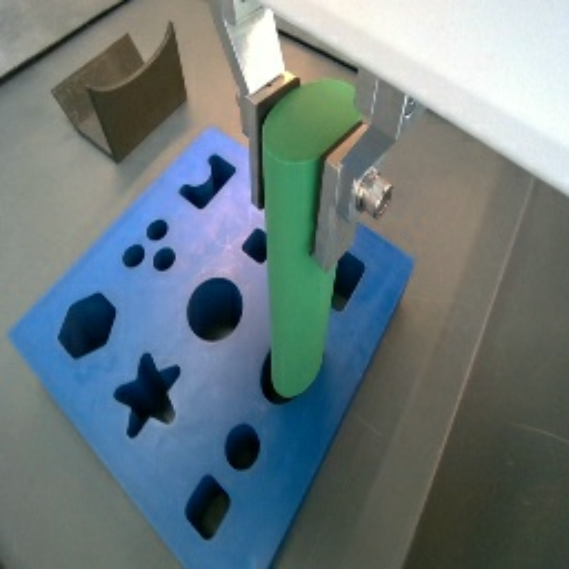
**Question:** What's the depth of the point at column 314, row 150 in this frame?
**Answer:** 12.0 centimetres.

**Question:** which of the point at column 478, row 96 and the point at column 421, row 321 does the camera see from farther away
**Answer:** The point at column 421, row 321.

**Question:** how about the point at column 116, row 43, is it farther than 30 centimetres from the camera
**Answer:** Yes.

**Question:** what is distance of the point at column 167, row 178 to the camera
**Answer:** 32.8 centimetres.

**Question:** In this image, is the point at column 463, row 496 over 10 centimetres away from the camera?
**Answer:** Yes.

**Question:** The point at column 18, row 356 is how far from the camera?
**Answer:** 30.7 centimetres.

